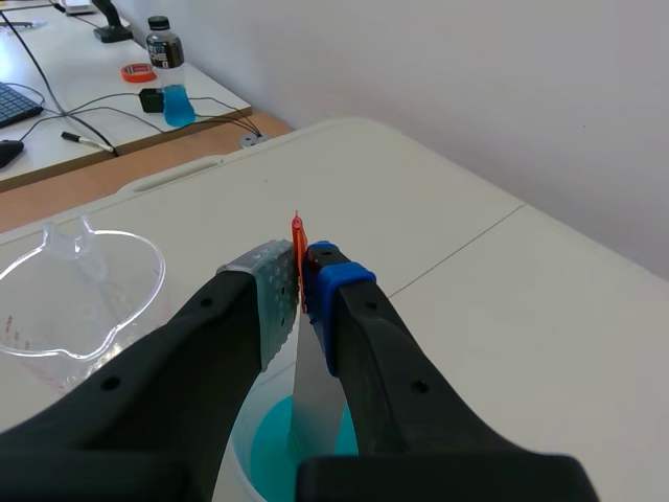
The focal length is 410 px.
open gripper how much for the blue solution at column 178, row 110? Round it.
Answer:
About 6 centimeters, judging by the image.
